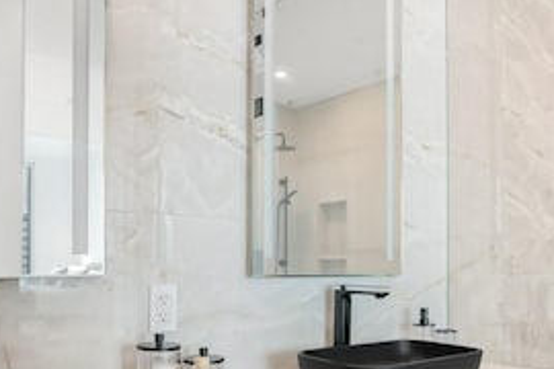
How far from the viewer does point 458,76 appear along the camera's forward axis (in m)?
2.30

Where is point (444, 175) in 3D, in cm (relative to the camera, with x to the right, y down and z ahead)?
(65, -3, 222)

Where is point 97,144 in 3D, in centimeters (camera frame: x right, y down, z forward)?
(-42, -8, 143)

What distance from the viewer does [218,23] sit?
170cm

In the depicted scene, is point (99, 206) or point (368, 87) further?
point (368, 87)

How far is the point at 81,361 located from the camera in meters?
1.33

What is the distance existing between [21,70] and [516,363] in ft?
6.29

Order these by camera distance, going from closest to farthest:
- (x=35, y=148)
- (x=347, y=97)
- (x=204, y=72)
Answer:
1. (x=35, y=148)
2. (x=204, y=72)
3. (x=347, y=97)

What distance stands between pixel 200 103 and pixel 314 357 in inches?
29.5

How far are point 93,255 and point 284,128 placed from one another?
691mm

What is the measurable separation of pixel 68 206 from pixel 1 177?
0.49 feet

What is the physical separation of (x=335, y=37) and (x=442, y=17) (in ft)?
1.92

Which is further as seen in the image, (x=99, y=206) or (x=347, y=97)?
(x=347, y=97)

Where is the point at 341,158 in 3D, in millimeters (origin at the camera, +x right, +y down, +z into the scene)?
(221, -76, 1943)

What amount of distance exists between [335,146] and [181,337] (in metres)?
0.81

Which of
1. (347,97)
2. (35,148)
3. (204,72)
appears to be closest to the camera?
(35,148)

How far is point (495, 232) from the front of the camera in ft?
7.35

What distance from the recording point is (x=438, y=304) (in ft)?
6.98

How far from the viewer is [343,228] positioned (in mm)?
1905

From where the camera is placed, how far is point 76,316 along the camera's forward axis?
1348 millimetres

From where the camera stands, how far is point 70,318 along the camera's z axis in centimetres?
134

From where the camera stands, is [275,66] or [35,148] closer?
[35,148]

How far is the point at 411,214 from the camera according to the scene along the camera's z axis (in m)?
2.09
